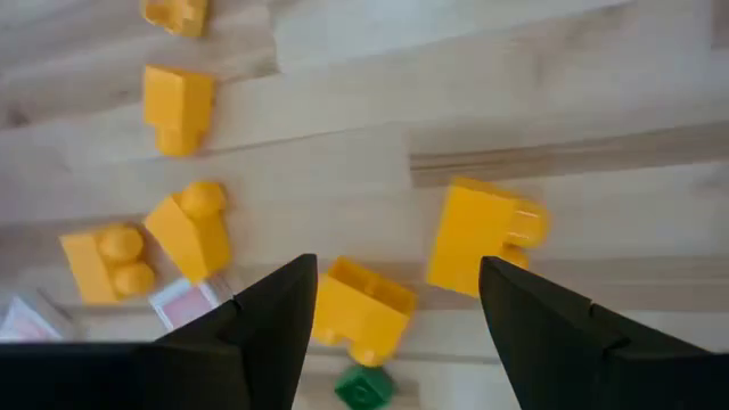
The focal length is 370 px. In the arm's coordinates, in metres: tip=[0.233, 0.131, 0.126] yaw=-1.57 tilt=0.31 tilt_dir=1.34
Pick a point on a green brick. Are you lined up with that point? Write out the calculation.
Green brick: pixel (366, 385)
Going straight down, the gripper lands at: (446, 176)
Gap right in the image ≈ -0.047 m
Gap up in the image ≈ -0.159 m
Image right, in the arm's axes = (cos(yaw), sin(yaw)) = (cos(-1.57), sin(-1.57)) = (0.001, -1.000)
Image up, in the arm's axes = (-sin(yaw), cos(yaw)) = (1.000, 0.001)
Move = gap right × image right + gap up × image up = -0.047 × (0.001, -1.000) + (-0.159) × (1.000, 0.001) = (-0.159, 0.047) m
Target = tip + move = (0.233, 0.131) + (-0.159, 0.047) = (0.074, 0.178) m
Distance to move = √((-0.159)² + 0.047²) = 0.166 m
Lined up (within 0.02 m)? 0.166 ≥ 0.02, so no
